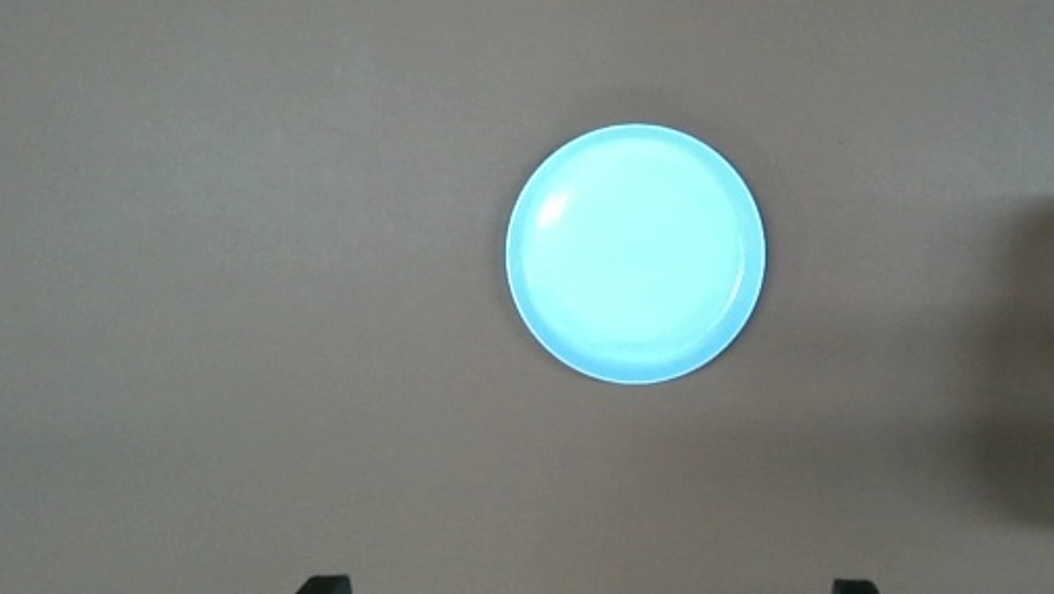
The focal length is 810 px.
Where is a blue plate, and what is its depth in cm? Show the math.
Pixel: (632, 237)
Opposite edges: (635, 124), (635, 383)
Span in the image = 383 - 124 = 259 px
Real span ≈ 18.7 cm
Depth = focal length * real span / span in the image = 810 * 18.7 / 259 = 58.5 cm
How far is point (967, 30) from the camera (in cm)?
59.5
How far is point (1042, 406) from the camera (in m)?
0.621
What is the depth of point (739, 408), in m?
0.615
